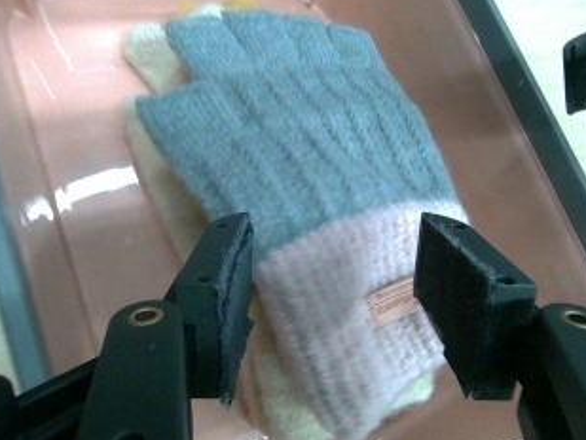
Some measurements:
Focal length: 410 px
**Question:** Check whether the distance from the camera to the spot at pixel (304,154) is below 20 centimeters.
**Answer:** yes

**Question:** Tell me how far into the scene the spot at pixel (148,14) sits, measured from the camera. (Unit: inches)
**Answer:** about 8.2 inches

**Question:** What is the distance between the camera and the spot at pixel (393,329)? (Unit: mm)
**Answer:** about 116 millimeters

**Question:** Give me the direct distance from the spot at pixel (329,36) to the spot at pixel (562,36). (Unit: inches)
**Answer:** about 12.4 inches

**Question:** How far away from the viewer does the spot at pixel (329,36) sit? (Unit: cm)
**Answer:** about 18.2 centimeters

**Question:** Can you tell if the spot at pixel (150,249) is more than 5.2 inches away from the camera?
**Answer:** yes

